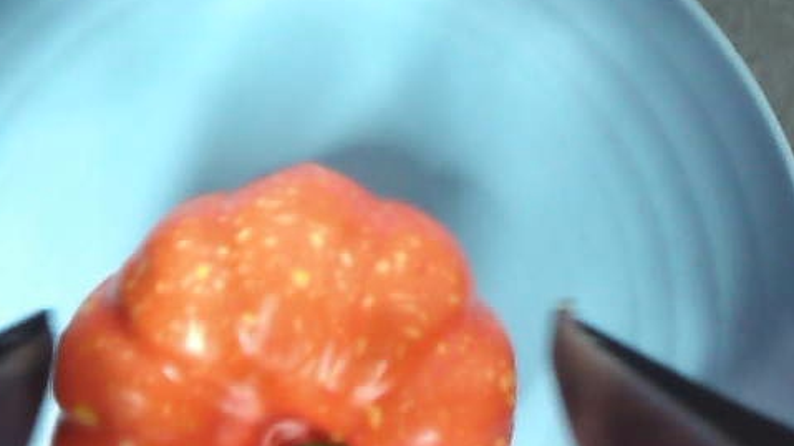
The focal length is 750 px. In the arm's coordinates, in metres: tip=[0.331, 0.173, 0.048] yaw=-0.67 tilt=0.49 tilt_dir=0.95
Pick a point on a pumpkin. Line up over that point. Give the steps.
Pumpkin: at (292, 387)
Where the gripper would land: (304, 329)
Offset right in the image ≈ -0.002 m
Offset up in the image ≈ -0.008 m
Image right, in the arm's axes = (cos(yaw), sin(yaw)) = (cos(-0.67), sin(-0.67)) = (0.784, -0.621)
Image up, in the arm's axes = (-sin(yaw), cos(yaw)) = (0.621, 0.784)
Move = offset right · image right + offset up · image up = -0.002 · (0.784, -0.621) + (-0.008) · (0.621, 0.784) = (-0.007, -0.005) m
New position = tip + move = (0.331, 0.173) + (-0.007, -0.005) = (0.324, 0.168) m
Distance to move = √((-0.007)² + (-0.005)²) = 0.009 m
Lined up before the move (within 0.02 m)? 0.009 < 0.02, so yes
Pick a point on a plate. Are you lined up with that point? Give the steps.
Plate: at (292, 5)
Where the gripper would land: (304, 329)
Offset right in the image ≈ -0.005 m
Offset up in the image ≈ 0.072 m
Image right, in the arm's axes = (cos(yaw), sin(yaw)) = (cos(-0.67), sin(-0.67)) = (0.784, -0.621)
Image up, in the arm's axes = (-sin(yaw), cos(yaw)) = (0.621, 0.784)
Move = offset right · image right + offset up · image up = -0.005 · (0.784, -0.621) + 0.072 · (0.621, 0.784) = (0.041, 0.060) m
New position = tip + move = (0.331, 0.173) + (0.041, 0.060) = (0.372, 0.233) m
Distance to move = √(0.041² + 0.060²) = 0.073 m
Lined up (within 0.02 m)? 0.073 ≥ 0.02, so no
